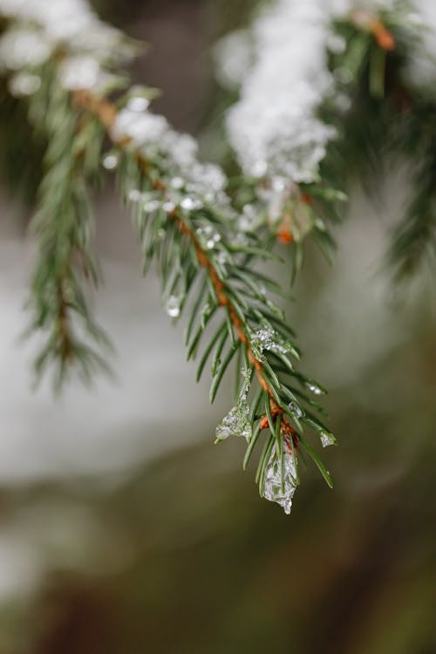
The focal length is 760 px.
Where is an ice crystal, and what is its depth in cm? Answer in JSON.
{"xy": [237, 415], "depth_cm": 14.6}
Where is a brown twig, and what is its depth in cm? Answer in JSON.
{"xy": [203, 260], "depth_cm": 17.2}
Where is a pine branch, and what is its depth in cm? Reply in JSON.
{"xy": [66, 238], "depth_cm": 20.2}
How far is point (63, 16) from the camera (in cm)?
22.4
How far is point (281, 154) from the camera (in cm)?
19.9
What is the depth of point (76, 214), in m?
0.205
